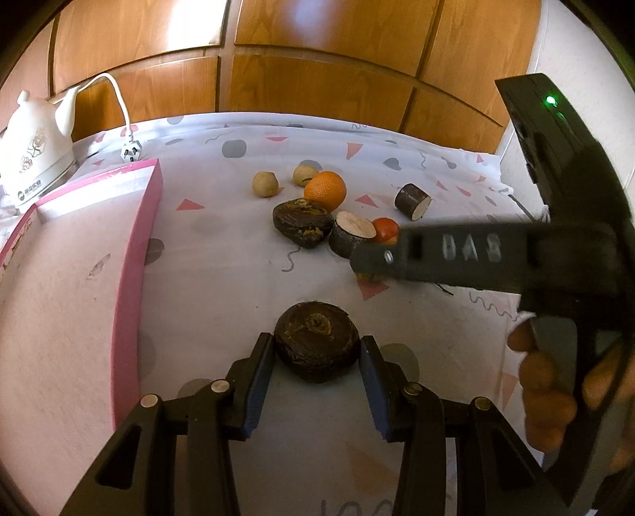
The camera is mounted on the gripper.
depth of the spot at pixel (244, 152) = 26.3 centimeters
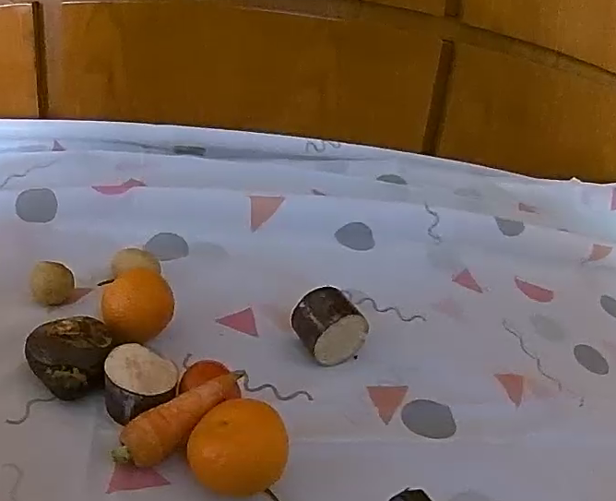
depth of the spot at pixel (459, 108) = 56.2 centimeters
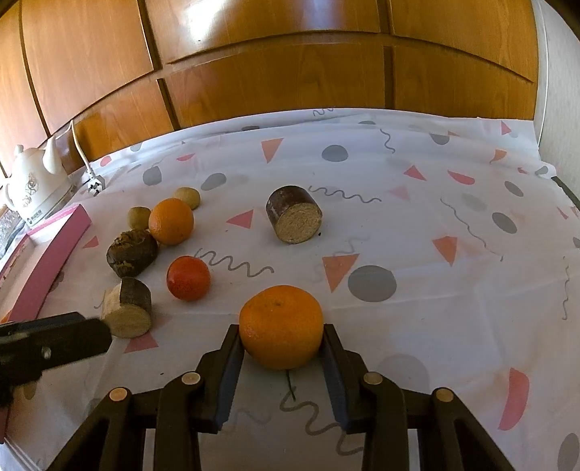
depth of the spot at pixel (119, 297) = 11.5 centimeters
